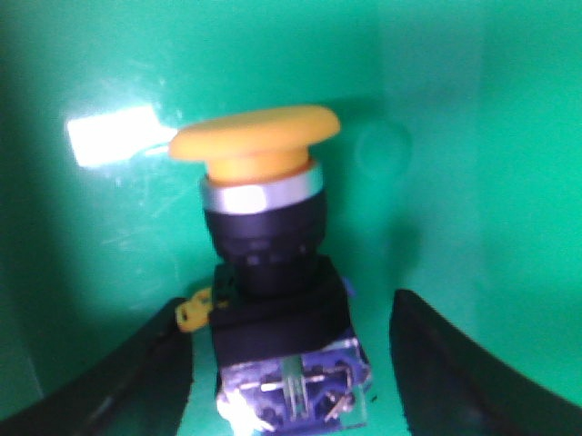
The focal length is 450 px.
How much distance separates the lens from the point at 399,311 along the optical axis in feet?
0.343

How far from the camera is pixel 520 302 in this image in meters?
0.143

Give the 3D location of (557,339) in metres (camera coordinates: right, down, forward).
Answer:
(0.088, 0.043, 0.147)

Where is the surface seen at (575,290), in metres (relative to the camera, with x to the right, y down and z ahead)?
(0.092, 0.027, 0.145)

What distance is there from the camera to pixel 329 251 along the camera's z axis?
129mm

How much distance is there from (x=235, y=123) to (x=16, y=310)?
0.082 metres

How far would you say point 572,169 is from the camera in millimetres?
136

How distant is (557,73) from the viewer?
0.423 ft

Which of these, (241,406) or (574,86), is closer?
(241,406)

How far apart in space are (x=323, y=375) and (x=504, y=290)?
73 mm

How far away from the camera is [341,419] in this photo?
105 mm

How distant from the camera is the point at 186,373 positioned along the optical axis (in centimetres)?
10.2

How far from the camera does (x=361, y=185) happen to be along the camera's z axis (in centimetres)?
12.7

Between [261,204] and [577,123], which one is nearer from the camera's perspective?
[261,204]

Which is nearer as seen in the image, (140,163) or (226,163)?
(226,163)

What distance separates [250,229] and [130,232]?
4.8 cm

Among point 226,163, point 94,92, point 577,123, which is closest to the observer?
point 226,163

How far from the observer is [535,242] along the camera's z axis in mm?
140

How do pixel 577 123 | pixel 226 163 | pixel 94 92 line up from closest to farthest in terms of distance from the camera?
1. pixel 226 163
2. pixel 94 92
3. pixel 577 123

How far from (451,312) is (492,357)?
0.060m

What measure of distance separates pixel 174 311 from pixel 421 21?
0.318 feet

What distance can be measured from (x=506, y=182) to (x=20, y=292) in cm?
14.0

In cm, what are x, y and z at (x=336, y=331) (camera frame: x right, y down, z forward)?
(1.1, 2.7, 9.9)
